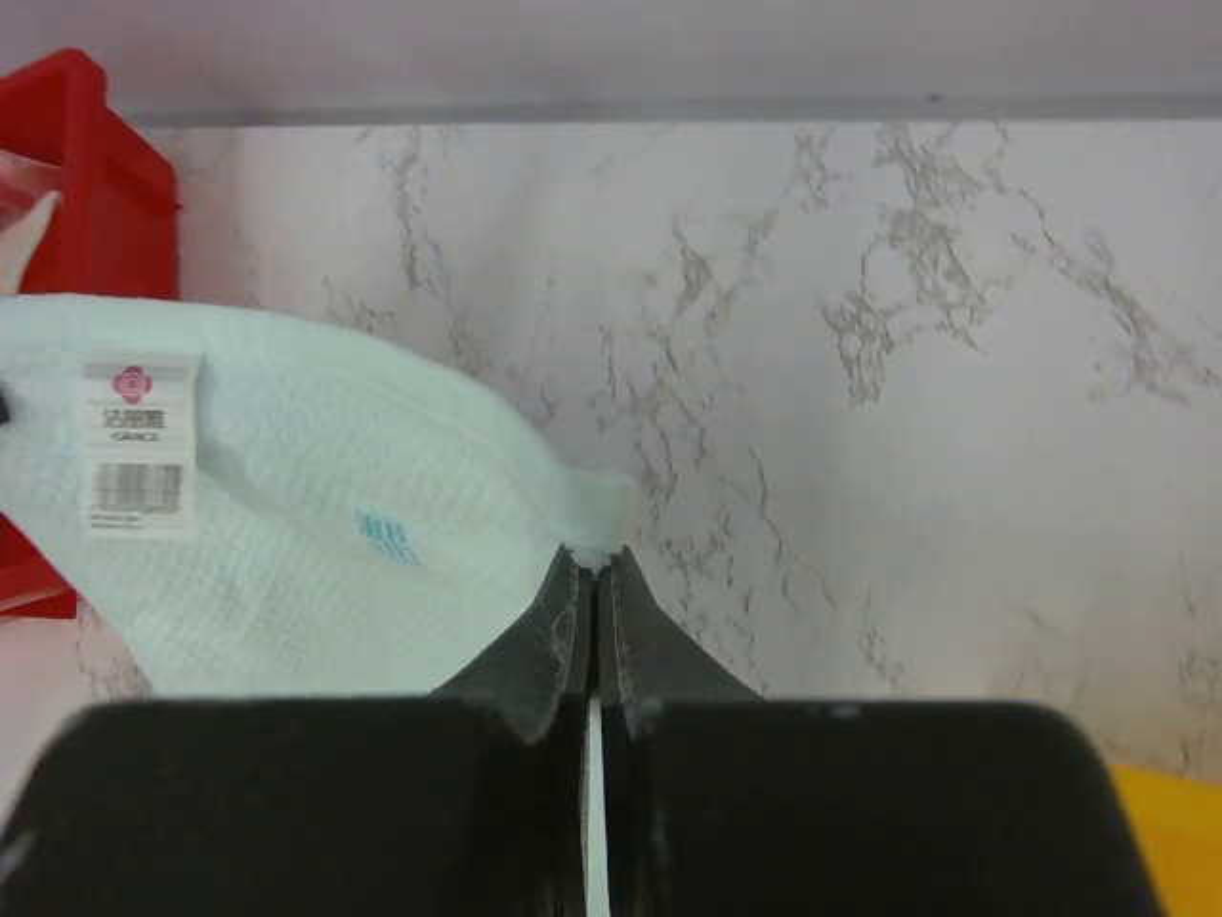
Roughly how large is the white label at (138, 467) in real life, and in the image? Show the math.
True size: about 4.6 cm
Edges: (138, 354), (138, 537)
Size in pixels = 537 - 354 = 183 px
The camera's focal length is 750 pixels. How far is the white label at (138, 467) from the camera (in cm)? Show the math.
Depth = focal length * true size / size in pixels = 750 * 4.6 / 183 = 18.9 cm
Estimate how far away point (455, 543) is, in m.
0.17
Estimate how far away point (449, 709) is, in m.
0.04
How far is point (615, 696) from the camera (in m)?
0.08
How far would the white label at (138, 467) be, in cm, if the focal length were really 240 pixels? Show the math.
Depth = focal length * true size / size in pixels = 240 * 4.6 / 183 = 6.0 cm
